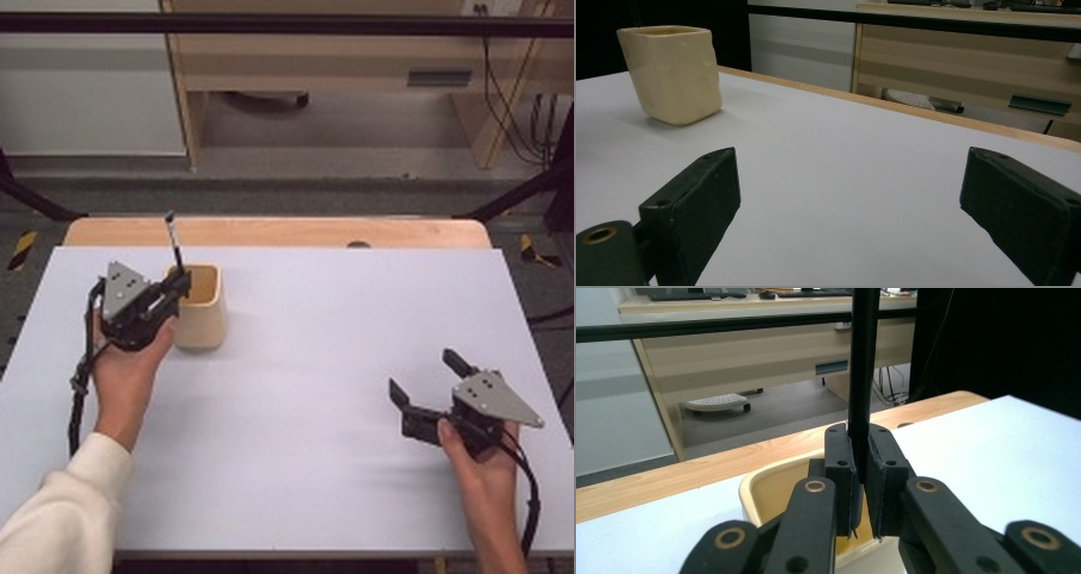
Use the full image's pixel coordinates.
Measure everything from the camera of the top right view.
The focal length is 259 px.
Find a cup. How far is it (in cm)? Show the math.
Position in the image: (672, 71)
Edges: (633, 81), (715, 63)
Apparent size = sqrt((715 - 633)^2 + (81 - 63)^2) = 84 px
Physical size: about 9.9 cm
Distance = focal length * physical size / apparent size = 259 * 9.9 / 84 = 30.5 cm
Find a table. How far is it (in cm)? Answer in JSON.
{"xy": [844, 179], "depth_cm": 24.8}
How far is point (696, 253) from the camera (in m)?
0.068
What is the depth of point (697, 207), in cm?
6.9
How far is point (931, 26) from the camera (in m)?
0.940
